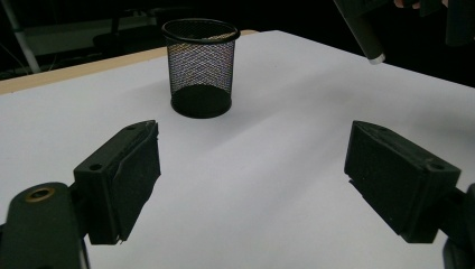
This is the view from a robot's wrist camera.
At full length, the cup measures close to 12.9 cm.
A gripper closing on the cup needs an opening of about 7.5 cm.
